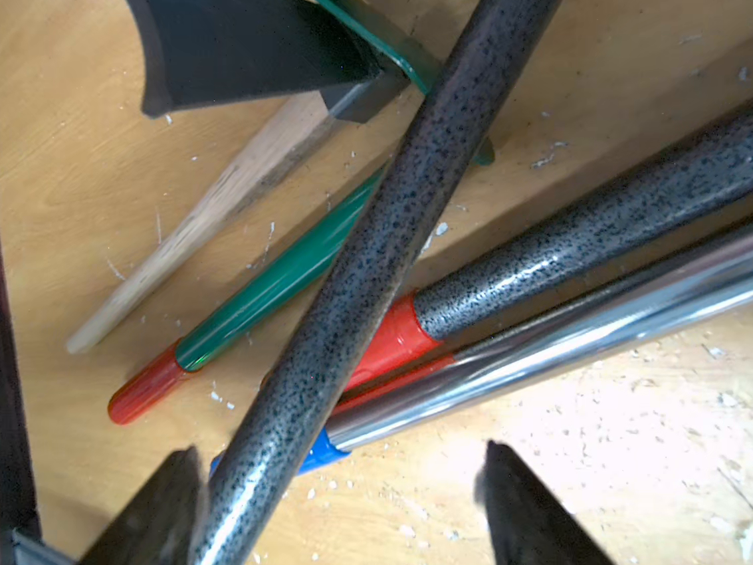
Distance, please: fingertips to the pale wooden handle. (in cm) 16 centimetres.
